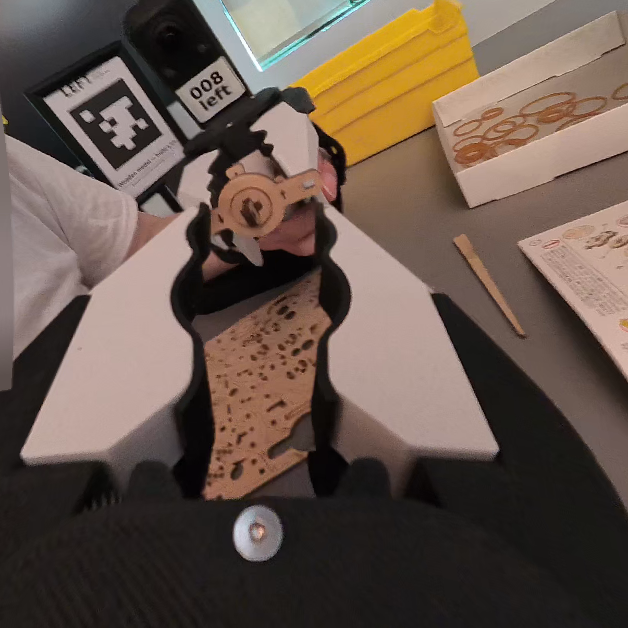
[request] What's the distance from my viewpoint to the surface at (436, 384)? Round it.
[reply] 0.08m
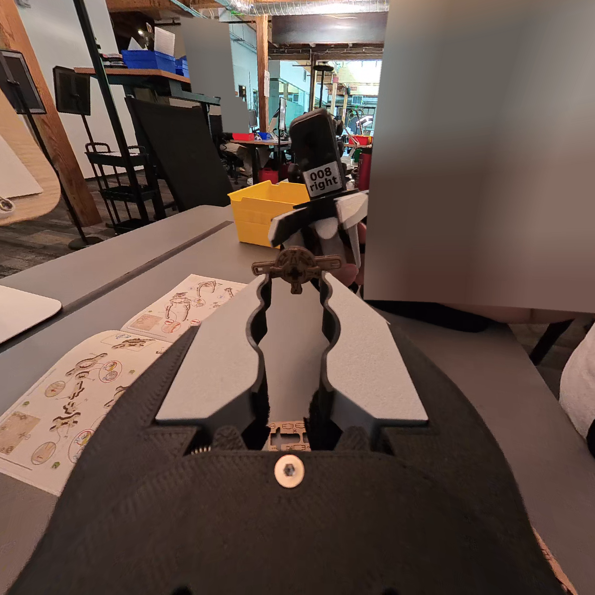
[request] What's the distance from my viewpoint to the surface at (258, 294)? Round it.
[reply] 0.11m
